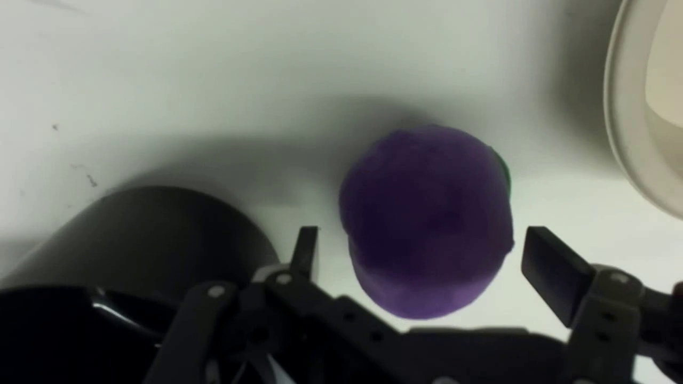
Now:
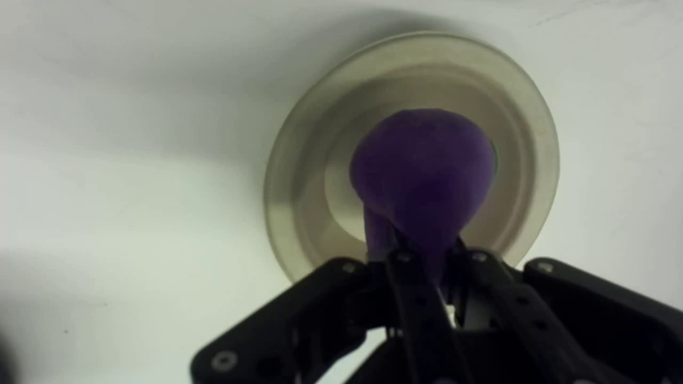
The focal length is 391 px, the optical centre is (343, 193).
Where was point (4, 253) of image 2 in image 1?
[269, 137]
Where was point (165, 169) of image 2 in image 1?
[446, 27]
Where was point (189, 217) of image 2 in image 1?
[464, 92]
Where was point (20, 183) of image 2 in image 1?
[291, 51]
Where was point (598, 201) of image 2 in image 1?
out of view
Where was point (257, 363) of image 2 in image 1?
on the gripper
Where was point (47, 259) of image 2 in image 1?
[309, 144]
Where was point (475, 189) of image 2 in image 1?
moved
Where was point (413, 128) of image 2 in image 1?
moved
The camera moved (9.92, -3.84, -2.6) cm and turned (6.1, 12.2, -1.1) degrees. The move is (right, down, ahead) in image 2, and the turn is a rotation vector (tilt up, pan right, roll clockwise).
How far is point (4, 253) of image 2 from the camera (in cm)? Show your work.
In image 1: (269, 137)
Lens distortion: small
Corrected for the turn = (269, 137) rotated by (-6.1, -12.2, 1.1) degrees = (180, 175)
Parallax in x = 180 - 4 = 176 px
Pixels from centre = 180 - 343 = -163 px
Depth = (focal length * move right - pixels from centre * move ahead) / parallax = (391 * 9.92 - (-163) * (-2.6)) / 176 = (3878.72 - 423.8) / 176 = 3454.92 / 176 = 19.6 cm
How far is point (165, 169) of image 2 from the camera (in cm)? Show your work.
In image 1: (446, 27)
Lens distortion: small
Corrected for the turn = (446, 27) rotated by (-6.1, -12.2, 1.1) degrees = (361, 80)
Parallax in x = 361 - 165 = 196 px
Pixels from centre = 361 - 343 = 18 px
Depth = (focal length * move right - pixels from centre * move ahead) / parallax = (391 * 9.92 - 18 * (-2.6)) / 196 = (3878.72 - (-46.8)) / 196 = 3925.52 / 196 = 20.0 cm
